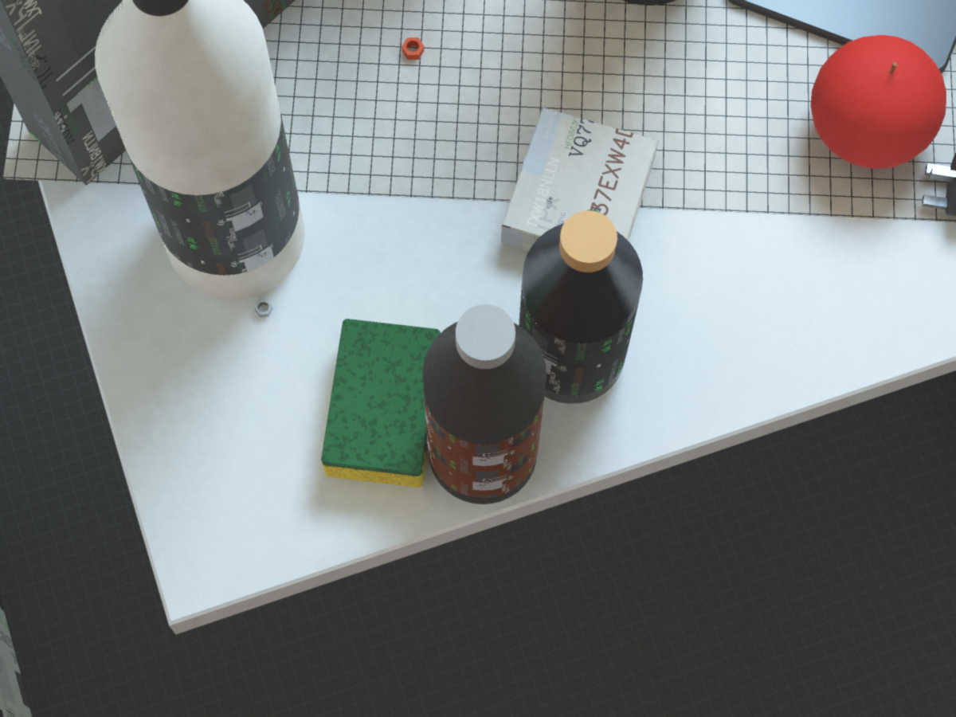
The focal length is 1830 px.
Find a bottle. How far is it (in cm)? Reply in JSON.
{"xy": [483, 405], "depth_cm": 95.1}
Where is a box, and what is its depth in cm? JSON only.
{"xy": [577, 177], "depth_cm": 114.3}
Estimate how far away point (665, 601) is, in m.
1.857
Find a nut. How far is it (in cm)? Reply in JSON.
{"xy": [410, 43], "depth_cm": 120.2}
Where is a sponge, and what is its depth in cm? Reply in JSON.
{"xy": [378, 405], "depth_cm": 108.9}
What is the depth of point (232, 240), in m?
1.061
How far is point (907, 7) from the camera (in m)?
1.207
